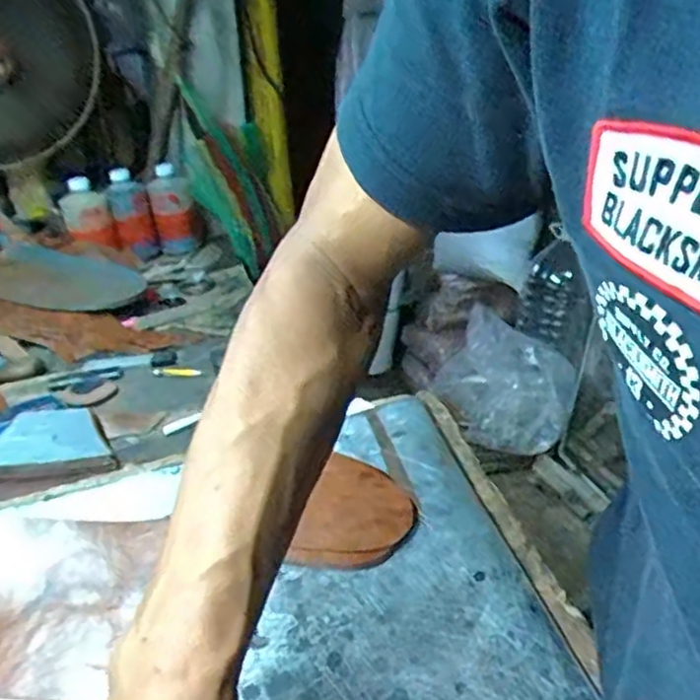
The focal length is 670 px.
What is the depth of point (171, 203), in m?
1.149
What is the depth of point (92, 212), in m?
1.079
